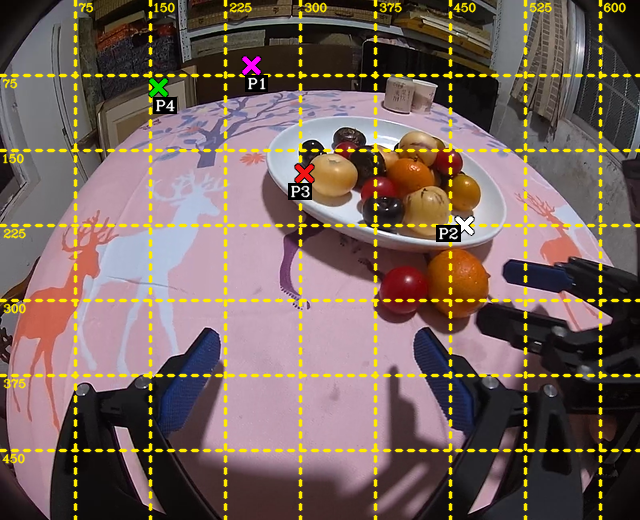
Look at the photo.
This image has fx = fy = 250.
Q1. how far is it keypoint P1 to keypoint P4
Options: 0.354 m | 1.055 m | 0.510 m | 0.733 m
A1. 0.510 m

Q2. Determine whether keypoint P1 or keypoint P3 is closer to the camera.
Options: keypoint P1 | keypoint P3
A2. keypoint P3

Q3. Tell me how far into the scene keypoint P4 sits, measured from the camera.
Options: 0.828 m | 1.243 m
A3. 0.828 m

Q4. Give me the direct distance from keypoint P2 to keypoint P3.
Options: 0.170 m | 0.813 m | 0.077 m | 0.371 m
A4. 0.170 m

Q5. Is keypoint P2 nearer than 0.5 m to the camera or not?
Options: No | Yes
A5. Yes

